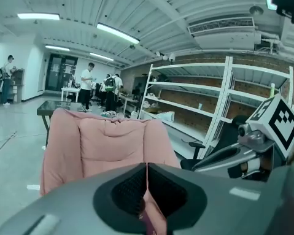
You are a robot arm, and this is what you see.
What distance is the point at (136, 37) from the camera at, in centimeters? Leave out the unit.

245.6

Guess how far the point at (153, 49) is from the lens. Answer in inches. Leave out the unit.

123.2

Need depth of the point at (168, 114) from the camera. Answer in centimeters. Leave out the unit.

201.2

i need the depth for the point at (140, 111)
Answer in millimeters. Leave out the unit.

2721

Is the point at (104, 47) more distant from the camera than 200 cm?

yep

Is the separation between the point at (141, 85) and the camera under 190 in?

yep

